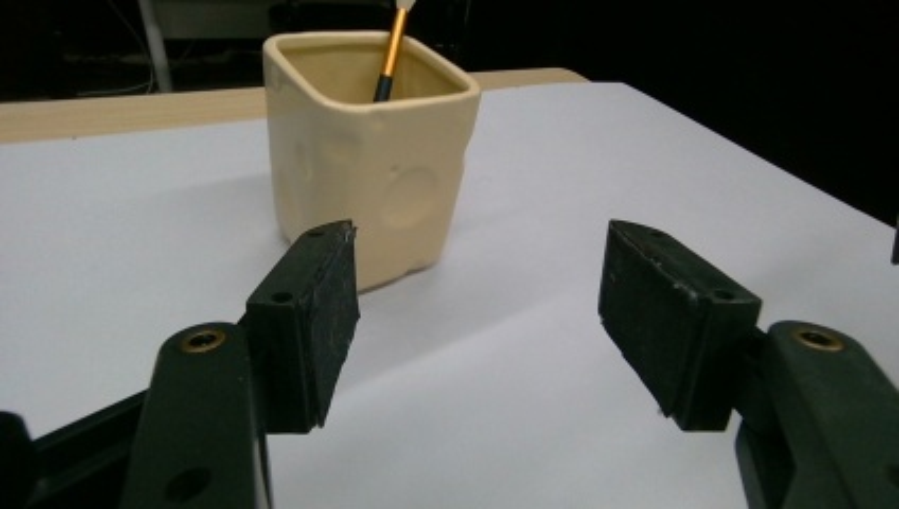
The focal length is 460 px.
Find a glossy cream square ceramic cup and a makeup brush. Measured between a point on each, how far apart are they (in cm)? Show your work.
Glossy cream square ceramic cup: pixel (365, 153), depth: about 18.4 cm
Makeup brush: pixel (382, 79), depth: about 23.6 cm
Offset across the image: about 5.0 cm
Depth offset = 23.6 - 18.4 = 5.2 cm
Distance = sqrt(offset across the image^2 + depth offset^2) = sqrt(5.0^2 + 5.2^2) = 7.2 cm
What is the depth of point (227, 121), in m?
0.392
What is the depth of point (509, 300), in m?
0.267
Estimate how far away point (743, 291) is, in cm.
7.5
